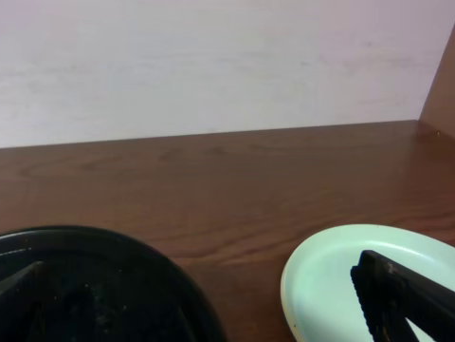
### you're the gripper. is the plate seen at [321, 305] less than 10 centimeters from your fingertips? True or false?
False

